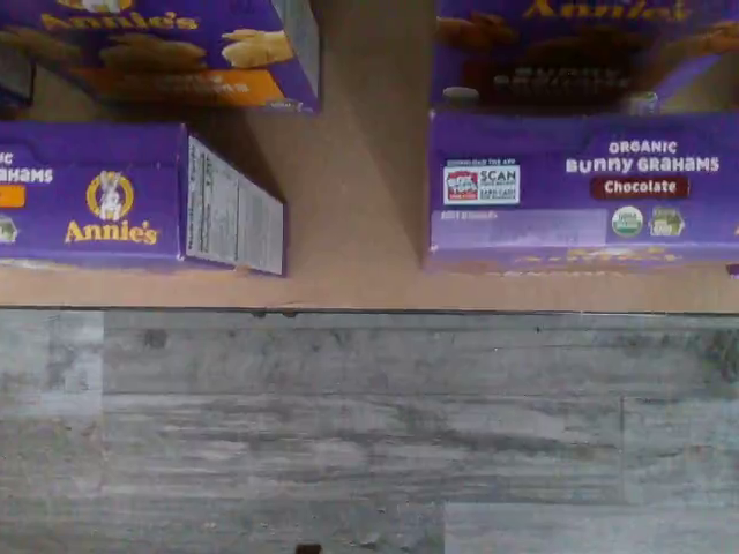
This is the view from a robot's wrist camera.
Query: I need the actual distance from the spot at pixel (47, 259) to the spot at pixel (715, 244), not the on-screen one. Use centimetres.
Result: About 22.4 centimetres apart.
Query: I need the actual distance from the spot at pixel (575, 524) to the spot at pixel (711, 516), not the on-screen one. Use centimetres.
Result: About 9.4 centimetres apart.
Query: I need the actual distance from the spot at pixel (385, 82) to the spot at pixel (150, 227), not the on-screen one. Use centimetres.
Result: About 24.1 centimetres apart.
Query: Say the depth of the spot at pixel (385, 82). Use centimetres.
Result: The spot at pixel (385, 82) sits about 43.4 centimetres away.
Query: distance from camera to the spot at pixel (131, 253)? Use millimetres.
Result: About 235 millimetres from the camera.
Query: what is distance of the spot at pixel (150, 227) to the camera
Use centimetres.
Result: Depth: 23.5 centimetres.
